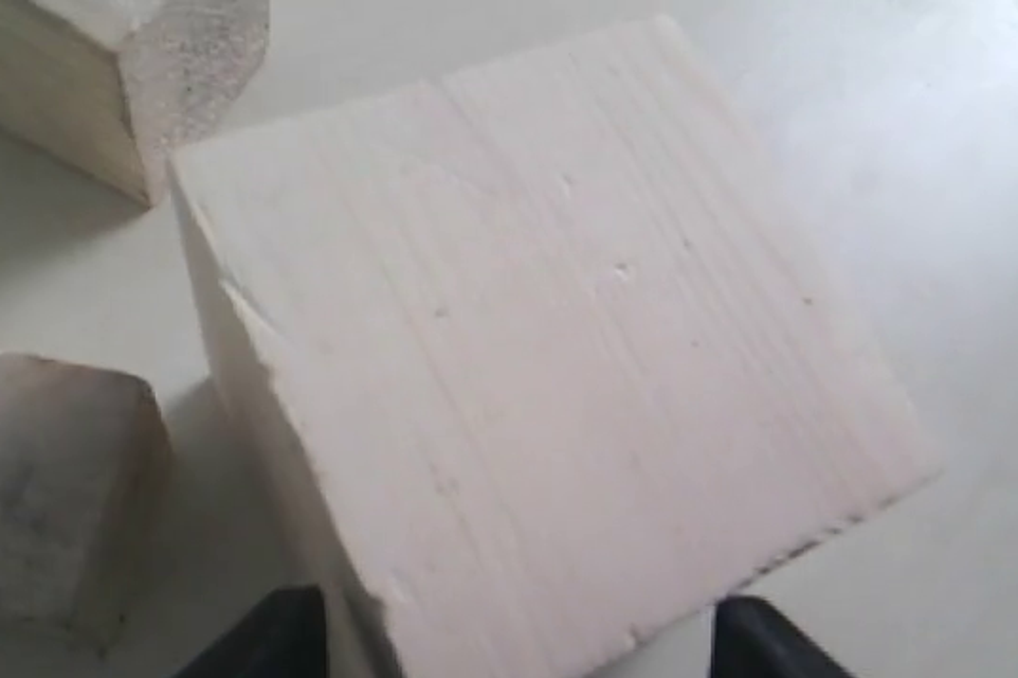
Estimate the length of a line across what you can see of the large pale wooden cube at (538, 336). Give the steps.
Actual span ≈ 7.6 cm
Opposite edges: (425, 82), (667, 623)
Apparent span = √((667 − 425)² + (623 − 82)²) = 593 px
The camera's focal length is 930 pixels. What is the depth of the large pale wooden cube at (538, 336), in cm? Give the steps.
Depth = focal length × actual span / apparent span = 930 × 7.6 / 593 = 11.9 cm
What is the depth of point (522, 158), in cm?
12.4
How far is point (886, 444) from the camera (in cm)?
12.3
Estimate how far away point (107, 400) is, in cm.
14.2
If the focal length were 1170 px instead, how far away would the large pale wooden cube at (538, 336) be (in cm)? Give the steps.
Depth = focal length × actual span / apparent span = 1170 × 7.6 / 593 = 15.0 cm
